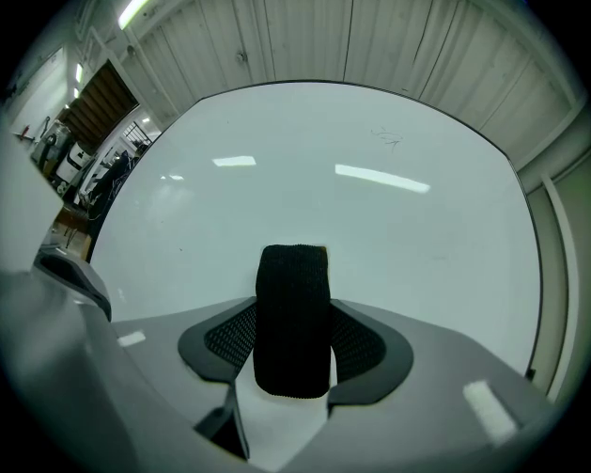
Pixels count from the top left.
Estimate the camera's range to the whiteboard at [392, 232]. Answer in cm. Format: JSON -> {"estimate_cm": 12.1}
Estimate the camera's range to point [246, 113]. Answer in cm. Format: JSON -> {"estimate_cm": 23.4}
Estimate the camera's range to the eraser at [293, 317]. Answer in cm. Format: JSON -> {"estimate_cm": 8.8}
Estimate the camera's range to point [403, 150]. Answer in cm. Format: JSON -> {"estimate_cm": 15.0}
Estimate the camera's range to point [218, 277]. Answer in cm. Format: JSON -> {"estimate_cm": 13.3}
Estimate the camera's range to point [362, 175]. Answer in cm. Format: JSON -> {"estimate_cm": 14.5}
